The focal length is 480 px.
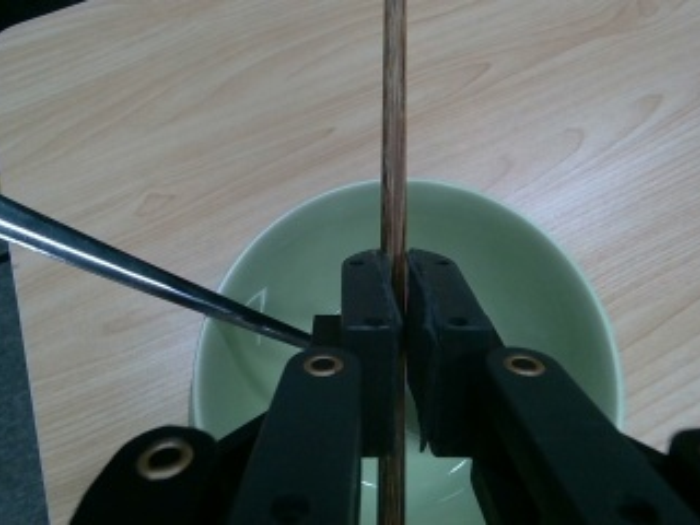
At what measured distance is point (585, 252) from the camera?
220 millimetres

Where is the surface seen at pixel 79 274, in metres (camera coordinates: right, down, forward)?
(-0.133, 0.006, 0.232)

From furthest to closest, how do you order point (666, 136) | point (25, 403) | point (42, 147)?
1. point (25, 403)
2. point (42, 147)
3. point (666, 136)

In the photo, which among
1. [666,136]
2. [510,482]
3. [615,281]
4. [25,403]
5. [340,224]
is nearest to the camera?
[510,482]

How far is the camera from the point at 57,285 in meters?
0.23

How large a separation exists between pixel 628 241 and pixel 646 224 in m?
0.01

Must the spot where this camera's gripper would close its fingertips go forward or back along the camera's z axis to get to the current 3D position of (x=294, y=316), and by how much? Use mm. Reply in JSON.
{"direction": "forward", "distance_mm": 61}

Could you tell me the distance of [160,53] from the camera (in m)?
0.29

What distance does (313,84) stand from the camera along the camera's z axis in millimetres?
273

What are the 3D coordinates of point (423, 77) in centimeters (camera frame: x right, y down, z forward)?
(4.2, -10.5, 27.0)

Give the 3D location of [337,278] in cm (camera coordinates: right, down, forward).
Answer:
(-0.5, 0.6, 18.2)

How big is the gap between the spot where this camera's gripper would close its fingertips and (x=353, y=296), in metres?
0.02

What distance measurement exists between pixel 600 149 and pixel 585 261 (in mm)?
66

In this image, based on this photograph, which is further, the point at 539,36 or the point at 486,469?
the point at 539,36

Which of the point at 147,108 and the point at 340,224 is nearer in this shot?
the point at 340,224

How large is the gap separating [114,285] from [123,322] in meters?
0.02

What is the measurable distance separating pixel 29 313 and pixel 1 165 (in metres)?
0.10

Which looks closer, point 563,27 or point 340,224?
point 340,224

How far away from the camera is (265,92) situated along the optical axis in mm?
273

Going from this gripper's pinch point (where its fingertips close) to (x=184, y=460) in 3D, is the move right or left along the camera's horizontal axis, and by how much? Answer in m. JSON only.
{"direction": "left", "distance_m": 0.030}

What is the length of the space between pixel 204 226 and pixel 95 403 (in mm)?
94

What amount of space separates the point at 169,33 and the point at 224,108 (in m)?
0.08

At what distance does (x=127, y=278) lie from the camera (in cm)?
13.1

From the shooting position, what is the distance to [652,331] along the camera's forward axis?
0.20m

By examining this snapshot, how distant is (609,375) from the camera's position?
130 mm

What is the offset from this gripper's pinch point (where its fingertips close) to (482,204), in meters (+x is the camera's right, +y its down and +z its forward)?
(0.034, -0.027, 0.042)

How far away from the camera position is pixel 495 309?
0.589 feet
